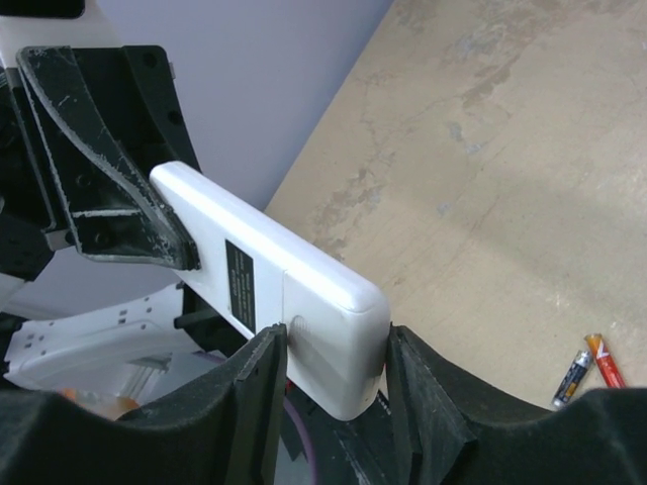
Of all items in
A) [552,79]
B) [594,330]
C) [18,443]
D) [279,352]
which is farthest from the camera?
[552,79]

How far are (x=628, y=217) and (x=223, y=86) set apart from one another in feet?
1.797

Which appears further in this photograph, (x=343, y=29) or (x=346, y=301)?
(x=343, y=29)

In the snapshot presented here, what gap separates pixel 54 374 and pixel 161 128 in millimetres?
375

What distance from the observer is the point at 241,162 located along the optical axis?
0.714 m

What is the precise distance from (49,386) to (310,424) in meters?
0.287

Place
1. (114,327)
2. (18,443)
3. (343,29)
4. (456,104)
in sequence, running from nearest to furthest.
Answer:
(18,443) → (114,327) → (456,104) → (343,29)

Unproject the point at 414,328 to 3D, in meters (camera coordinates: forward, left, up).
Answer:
(0.419, -0.088, -0.083)

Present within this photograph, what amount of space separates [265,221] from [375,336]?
5.8cm

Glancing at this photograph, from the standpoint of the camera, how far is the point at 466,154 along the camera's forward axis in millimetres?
450

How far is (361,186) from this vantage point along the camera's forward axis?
565 mm

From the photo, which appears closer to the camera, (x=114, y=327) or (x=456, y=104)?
(x=114, y=327)

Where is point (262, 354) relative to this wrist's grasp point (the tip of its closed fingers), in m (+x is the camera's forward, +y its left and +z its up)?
(-0.039, 0.019, 0.001)

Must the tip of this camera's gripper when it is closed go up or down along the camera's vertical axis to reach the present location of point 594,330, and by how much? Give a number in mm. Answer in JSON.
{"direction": "down", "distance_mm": 34}

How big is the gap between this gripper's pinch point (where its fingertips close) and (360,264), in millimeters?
368

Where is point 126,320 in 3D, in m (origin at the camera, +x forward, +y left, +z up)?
(0.455, 0.201, -0.080)

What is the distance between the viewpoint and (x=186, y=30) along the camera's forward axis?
1.988ft

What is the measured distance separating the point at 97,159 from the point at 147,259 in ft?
0.158

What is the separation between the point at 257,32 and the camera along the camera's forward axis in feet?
2.108

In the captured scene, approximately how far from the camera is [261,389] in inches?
3.80

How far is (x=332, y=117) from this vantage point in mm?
689

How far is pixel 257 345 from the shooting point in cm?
11.6

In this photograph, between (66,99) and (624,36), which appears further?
(624,36)

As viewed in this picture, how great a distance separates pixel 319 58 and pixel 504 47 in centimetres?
31.4

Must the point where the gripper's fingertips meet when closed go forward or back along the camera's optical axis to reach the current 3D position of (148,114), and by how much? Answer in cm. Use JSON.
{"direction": "forward", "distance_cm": 7.2}

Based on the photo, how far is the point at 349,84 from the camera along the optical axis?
27.00 inches

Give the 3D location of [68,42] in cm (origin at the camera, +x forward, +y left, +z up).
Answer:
(22.0, 12.5, 9.8)
